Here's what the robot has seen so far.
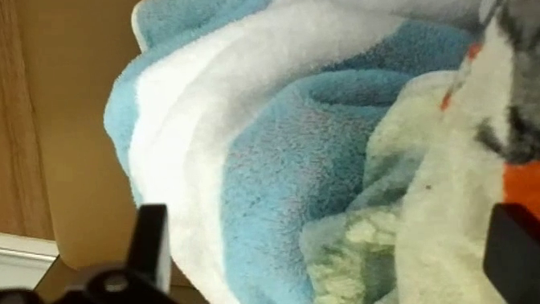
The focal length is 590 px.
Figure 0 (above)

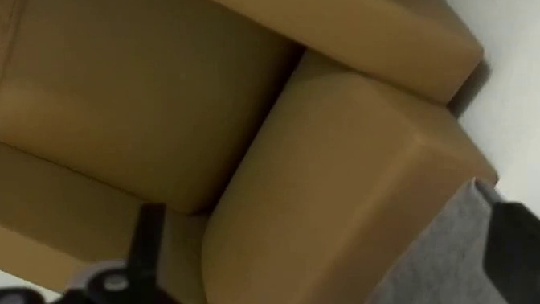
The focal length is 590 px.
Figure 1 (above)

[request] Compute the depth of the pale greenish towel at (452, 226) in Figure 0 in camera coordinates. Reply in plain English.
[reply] Maybe 180 mm.
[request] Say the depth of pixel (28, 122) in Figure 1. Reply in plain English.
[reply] Roughly 1174 mm from the viewpoint.
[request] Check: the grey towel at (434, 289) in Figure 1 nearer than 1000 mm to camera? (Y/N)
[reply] Y.
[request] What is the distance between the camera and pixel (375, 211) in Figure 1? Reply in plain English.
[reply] Roughly 792 mm.
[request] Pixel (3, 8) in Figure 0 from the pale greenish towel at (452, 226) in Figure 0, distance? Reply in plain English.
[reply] Close to 912 mm.
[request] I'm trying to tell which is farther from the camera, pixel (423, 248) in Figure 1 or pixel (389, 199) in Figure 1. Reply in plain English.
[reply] Pixel (389, 199) in Figure 1 is further away.
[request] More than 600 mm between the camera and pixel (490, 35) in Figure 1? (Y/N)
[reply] Y.
